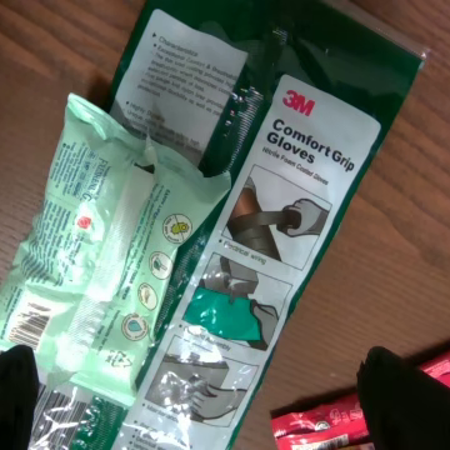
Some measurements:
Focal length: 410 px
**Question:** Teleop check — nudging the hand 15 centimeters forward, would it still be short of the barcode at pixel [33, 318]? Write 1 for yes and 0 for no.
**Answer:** 0

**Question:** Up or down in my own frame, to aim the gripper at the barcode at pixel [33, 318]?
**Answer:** You'd move down.

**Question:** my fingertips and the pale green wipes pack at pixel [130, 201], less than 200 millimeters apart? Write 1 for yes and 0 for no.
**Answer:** 1

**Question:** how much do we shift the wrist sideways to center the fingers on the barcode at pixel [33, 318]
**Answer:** About 2.9 inches left.

